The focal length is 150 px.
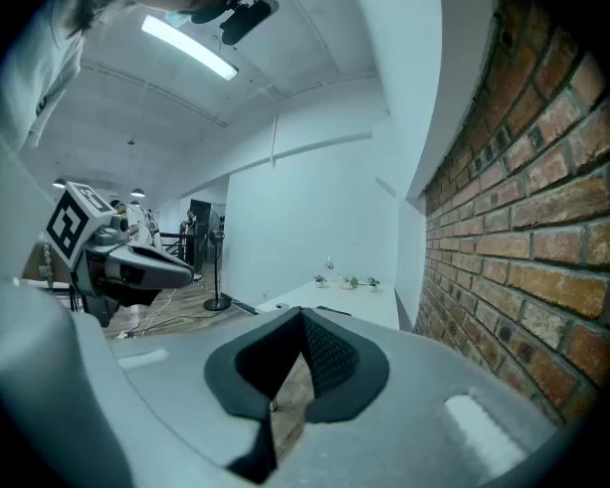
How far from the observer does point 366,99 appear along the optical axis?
113.3 cm

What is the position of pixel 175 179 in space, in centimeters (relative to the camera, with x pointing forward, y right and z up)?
(350.2, -399.4, 193.9)

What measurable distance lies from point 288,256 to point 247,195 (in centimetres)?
112.8

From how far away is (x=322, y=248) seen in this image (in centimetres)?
145.4

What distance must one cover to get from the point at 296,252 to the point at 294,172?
3.042 ft

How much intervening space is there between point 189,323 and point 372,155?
2.70m

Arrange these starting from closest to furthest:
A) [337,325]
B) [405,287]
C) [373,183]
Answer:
[337,325] < [405,287] < [373,183]

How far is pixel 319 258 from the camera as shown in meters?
1.47

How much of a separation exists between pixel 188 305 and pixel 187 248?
183.8 cm

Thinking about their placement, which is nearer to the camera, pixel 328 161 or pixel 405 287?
pixel 405 287

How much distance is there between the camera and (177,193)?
3516 mm

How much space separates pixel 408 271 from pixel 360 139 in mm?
1286

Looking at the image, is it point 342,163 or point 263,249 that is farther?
point 263,249

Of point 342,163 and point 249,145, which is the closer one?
point 342,163

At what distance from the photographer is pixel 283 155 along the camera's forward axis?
1.70m

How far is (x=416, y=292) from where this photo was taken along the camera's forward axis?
3.042 feet

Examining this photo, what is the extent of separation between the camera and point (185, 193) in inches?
126.92

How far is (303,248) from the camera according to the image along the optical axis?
156.0 cm

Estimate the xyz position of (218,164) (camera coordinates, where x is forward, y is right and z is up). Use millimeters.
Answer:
(2405, -1662, 1509)

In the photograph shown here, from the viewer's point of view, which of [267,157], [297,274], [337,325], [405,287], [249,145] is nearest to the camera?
[337,325]

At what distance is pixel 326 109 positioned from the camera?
4.454ft

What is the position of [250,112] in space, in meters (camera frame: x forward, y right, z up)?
(2.020, -0.972, 2.324)

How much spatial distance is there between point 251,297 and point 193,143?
13.370 ft
